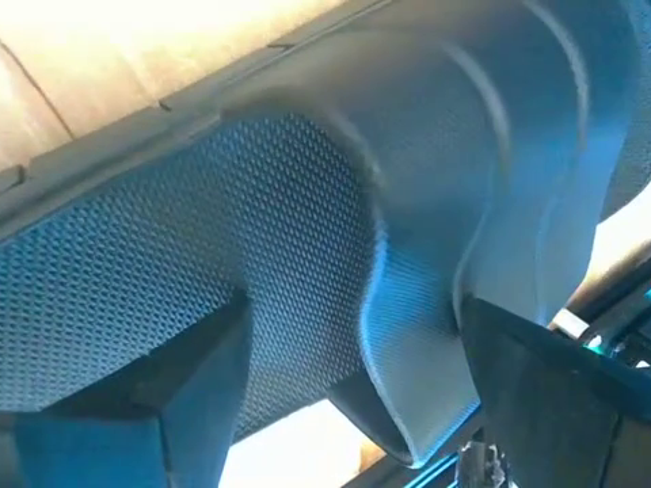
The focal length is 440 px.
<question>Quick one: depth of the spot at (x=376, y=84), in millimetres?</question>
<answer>Approximately 96 millimetres.</answer>
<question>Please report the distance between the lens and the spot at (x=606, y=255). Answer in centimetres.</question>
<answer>Approximately 27.5 centimetres.</answer>
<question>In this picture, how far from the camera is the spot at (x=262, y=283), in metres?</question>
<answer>Approximately 0.101 metres.</answer>
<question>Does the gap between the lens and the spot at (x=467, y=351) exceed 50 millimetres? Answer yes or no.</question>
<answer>Yes.</answer>
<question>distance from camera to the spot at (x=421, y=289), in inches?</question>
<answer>Approximately 4.3 inches.</answer>
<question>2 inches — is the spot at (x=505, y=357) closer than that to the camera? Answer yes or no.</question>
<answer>No.</answer>
